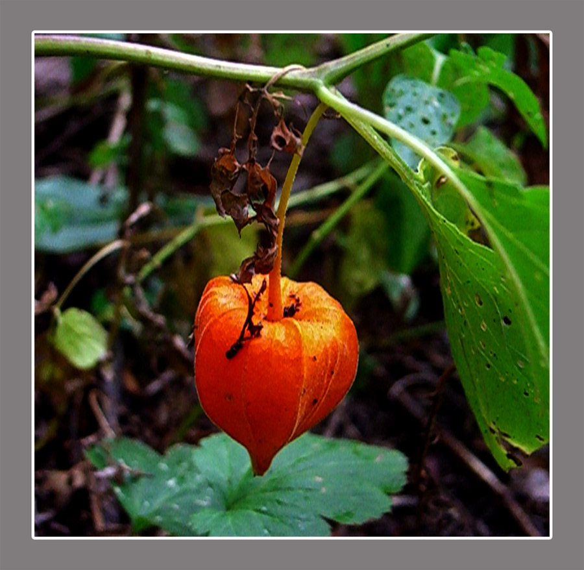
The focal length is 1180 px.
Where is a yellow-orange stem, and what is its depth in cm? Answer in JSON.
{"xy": [281, 215], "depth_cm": 29.9}
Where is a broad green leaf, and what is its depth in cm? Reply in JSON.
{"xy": [492, 302], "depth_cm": 30.5}
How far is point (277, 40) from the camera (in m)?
0.575
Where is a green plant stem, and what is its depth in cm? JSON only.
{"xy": [222, 66], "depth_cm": 30.8}
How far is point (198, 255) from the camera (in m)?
0.531
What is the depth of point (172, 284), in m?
0.516
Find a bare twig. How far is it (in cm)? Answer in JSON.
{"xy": [468, 461], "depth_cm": 49.8}
